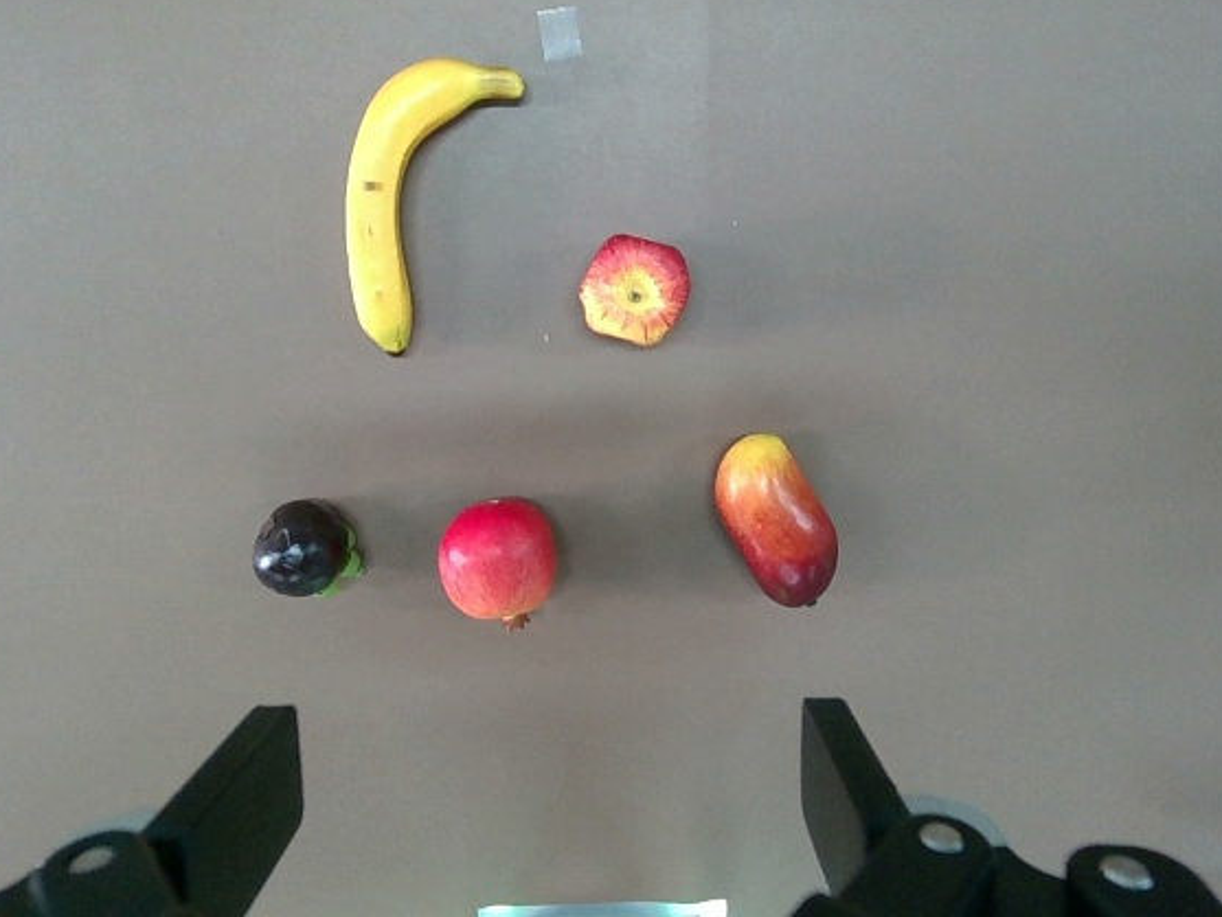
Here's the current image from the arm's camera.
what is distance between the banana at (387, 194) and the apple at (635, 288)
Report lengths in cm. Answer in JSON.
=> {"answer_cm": 16.1}
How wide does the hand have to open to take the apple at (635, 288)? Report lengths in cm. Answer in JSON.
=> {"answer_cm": 6.3}
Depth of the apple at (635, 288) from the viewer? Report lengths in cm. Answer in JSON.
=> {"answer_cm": 49.8}
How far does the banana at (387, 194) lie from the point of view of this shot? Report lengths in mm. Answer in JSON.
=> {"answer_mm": 513}
